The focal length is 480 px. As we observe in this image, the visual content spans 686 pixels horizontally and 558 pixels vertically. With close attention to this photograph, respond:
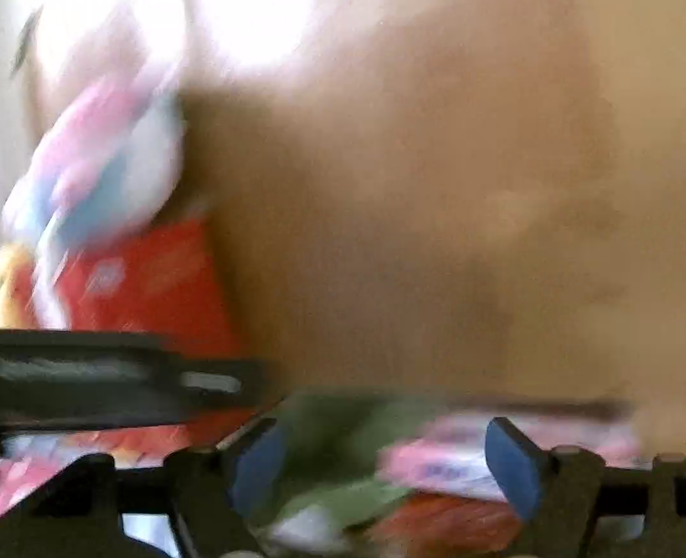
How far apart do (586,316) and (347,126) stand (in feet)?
0.70

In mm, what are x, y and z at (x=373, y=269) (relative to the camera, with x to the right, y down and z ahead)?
(23, -8, 360)

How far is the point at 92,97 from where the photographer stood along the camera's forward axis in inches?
12.75

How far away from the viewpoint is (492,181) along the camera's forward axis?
0.964ft

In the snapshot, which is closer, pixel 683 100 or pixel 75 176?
pixel 683 100

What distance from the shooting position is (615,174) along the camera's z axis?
252 millimetres

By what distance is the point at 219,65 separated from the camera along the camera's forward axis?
0.37 metres

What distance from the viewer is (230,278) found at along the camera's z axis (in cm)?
43.0

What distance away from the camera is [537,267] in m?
0.30

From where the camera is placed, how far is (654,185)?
0.794 feet

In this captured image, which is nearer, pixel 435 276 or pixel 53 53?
pixel 435 276

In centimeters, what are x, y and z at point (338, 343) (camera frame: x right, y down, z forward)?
(-0.4, 5.3, 39.4)

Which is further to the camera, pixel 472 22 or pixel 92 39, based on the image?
pixel 92 39

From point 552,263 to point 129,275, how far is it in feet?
0.98

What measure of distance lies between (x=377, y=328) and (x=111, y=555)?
1.073ft

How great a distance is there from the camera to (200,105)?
394 millimetres

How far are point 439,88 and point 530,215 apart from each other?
0.10m
